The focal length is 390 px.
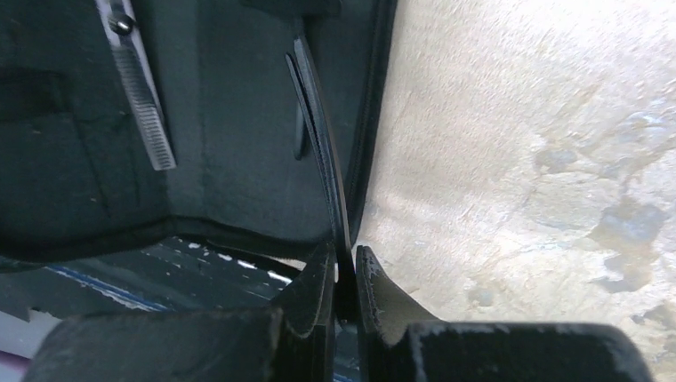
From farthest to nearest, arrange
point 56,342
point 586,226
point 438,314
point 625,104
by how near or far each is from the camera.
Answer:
1. point 438,314
2. point 586,226
3. point 625,104
4. point 56,342

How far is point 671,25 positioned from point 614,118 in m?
0.04

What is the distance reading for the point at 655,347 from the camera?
0.18m

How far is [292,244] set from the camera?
0.21m

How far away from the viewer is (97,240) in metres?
0.20

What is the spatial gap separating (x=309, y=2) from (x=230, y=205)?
112mm

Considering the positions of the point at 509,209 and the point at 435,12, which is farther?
the point at 509,209

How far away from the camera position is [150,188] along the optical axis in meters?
0.21

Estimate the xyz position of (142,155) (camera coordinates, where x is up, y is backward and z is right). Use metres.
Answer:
(0.018, -0.198, -0.098)

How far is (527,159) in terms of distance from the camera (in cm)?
16.3

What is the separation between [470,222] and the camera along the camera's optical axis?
18.2cm

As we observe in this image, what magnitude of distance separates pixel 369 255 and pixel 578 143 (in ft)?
0.34

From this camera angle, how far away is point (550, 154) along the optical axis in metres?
0.16

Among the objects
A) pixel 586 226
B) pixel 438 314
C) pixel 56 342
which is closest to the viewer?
pixel 56 342

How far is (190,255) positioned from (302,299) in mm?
169

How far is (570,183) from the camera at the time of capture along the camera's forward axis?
0.532ft

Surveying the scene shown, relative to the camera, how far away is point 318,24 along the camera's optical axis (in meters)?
0.16

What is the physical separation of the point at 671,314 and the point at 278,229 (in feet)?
0.64

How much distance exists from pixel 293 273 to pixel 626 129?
174 mm

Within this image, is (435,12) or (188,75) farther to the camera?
(188,75)

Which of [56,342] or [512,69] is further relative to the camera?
[512,69]

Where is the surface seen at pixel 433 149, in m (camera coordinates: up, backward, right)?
(0.019, -0.173, 0.043)

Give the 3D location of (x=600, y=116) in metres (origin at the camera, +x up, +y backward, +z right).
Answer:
(0.030, -0.148, 0.105)
